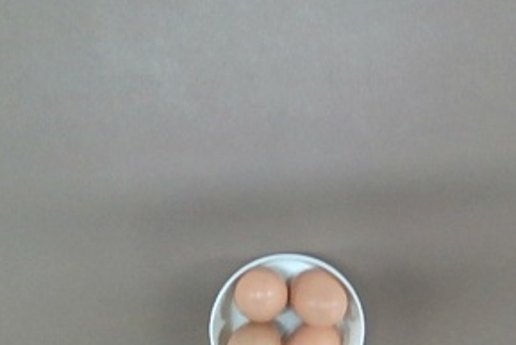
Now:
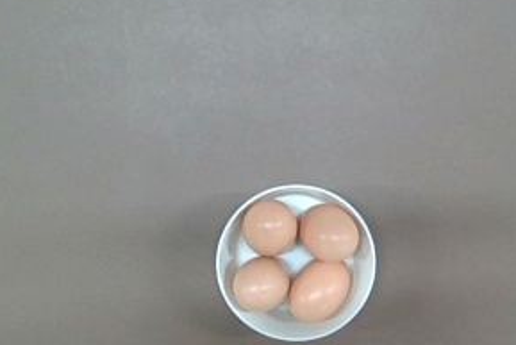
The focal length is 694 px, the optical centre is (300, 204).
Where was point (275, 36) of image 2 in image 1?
[262, 107]
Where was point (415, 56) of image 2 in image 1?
[398, 122]
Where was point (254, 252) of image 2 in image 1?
[246, 319]
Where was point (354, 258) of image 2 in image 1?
[344, 321]
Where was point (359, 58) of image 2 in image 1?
[344, 125]
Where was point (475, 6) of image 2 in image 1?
[456, 72]
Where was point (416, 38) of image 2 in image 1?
[400, 105]
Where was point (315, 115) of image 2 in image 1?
[302, 181]
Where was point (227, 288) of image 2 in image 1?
out of view
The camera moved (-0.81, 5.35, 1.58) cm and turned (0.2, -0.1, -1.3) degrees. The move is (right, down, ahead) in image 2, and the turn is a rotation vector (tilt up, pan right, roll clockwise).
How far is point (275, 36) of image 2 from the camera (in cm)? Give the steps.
In image 1: (262, 107)
Lens distortion: small
Without the rotation = (262, 107) rotated by (-0.2, 0.1, 1.3) degrees = (265, 109)
Shift in y = 109 − 36 = 73 px
Pixels from centre = 109 − 204 = -95 px
Depth = (focal length × move down − pixels from centre × move ahead) ÷ shift = (694 × 5.35 − (-95) × 1.58) ÷ 73 = (3712.9 − (-150.1)) ÷ 73 = 3863 ÷ 73 = 52.9 cm
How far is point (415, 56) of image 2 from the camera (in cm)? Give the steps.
In image 1: (398, 122)
Lens distortion: small
Without the rotation = (398, 122) rotated by (-0.2, 0.1, 1.3) degrees = (401, 127)
Shift in y = 127 − 56 = 71 px
Pixels from centre = 127 − 204 = -77 px
Depth = (focal length × move down − pixels from centre × move ahead) ÷ shift = (694 × 5.35 − (-77) × 1.58) ÷ 71 = (3712.9 − (-121.66)) ÷ 71 = 3834.56 ÷ 71 = 54.0 cm
